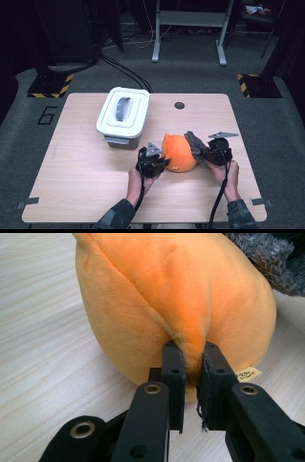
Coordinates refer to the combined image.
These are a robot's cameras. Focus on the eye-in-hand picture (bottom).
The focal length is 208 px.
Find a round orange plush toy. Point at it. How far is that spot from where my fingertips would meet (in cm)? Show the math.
Where the fingertips would meet: pixel (188, 361), depth ≈ 11.4 cm
Round orange plush toy: pixel (174, 300), depth ≈ 8.9 cm
Ahead = object depth - fingertip depth = 8.9 - 11.4 = -2.5 cm
Right of the fingertips ≈ -0.8 cm
Down from the fingertips ≈ -2.8 cm
Distance = √(ahead² + right² + down²) = √((-2.5)² + (-0.8)² + (-2.8)²) = 3.8 cm
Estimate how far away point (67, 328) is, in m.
0.184
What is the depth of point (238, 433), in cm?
6.9
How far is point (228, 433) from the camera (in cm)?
7.6
